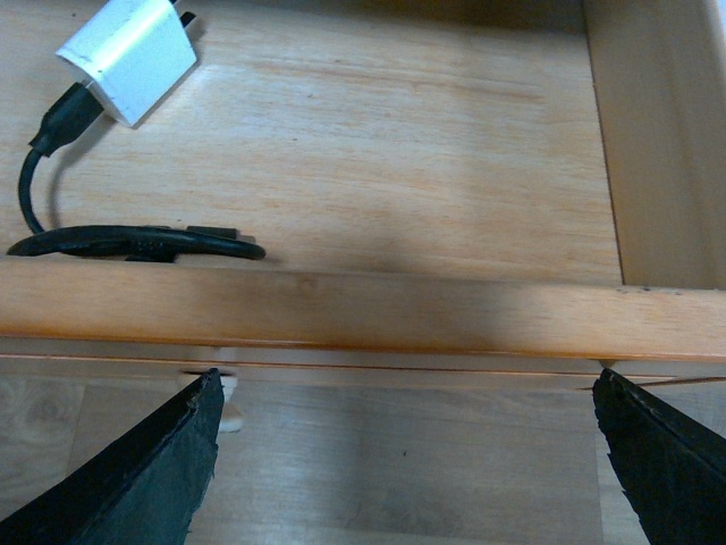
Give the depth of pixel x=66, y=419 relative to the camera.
Approximately 437 mm

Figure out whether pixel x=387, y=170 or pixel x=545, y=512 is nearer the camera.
Pixel x=387, y=170

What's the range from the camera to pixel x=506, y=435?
Approximately 461 mm

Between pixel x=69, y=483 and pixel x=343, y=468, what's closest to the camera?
Pixel x=69, y=483

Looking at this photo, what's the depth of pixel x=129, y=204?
Approximately 196 mm

